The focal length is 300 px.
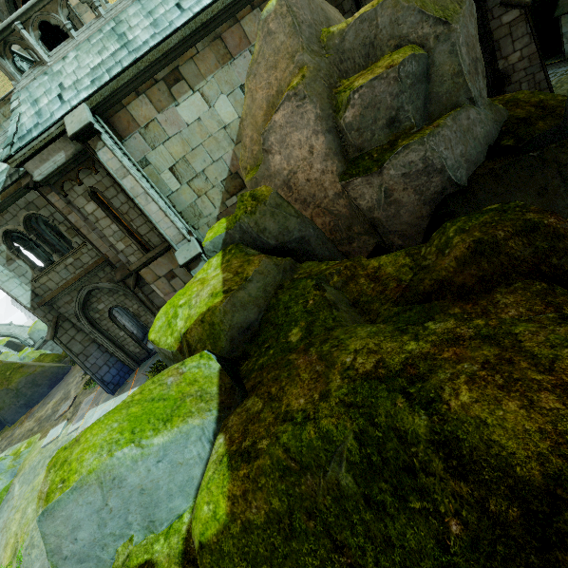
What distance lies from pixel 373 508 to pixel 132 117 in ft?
34.0

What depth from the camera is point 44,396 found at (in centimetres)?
2034

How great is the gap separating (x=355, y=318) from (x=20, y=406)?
2533 cm

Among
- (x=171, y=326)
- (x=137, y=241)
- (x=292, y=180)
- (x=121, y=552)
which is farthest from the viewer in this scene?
(x=137, y=241)

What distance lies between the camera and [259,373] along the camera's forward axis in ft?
11.7

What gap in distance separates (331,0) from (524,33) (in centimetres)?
796

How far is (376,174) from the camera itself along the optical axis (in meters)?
6.20

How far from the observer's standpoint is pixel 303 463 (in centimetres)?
212

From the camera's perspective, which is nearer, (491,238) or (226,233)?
(491,238)

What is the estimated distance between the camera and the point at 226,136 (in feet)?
30.6

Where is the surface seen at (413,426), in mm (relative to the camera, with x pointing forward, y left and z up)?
(1898, -802, -879)

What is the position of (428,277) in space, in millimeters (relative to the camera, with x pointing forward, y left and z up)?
(3503, -1659, 73)

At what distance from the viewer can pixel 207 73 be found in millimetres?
8594

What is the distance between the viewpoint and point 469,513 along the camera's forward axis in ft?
5.19

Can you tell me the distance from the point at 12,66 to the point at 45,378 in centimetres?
1982

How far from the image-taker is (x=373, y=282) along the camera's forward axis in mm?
4243

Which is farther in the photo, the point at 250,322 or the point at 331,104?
the point at 331,104

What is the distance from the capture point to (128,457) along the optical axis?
2.85 meters

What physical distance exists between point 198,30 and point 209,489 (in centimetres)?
1018

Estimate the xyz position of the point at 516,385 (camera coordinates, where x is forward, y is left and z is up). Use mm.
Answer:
(1761, -1330, -579)

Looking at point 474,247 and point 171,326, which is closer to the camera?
point 474,247

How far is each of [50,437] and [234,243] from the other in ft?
48.4

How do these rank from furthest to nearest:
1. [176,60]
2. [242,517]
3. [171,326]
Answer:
[176,60]
[171,326]
[242,517]
